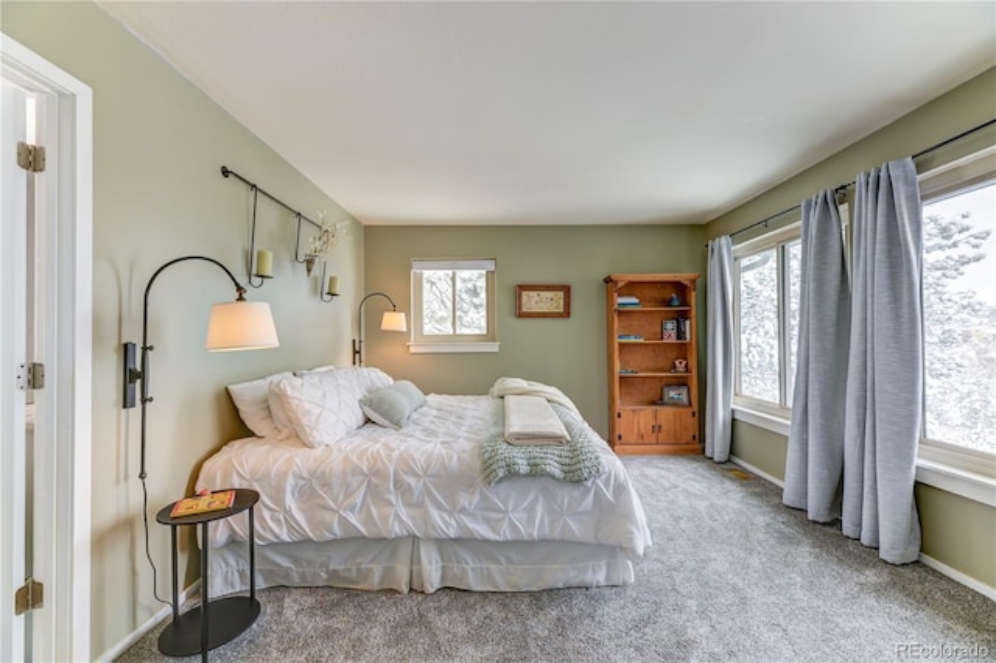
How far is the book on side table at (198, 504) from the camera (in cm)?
159.9
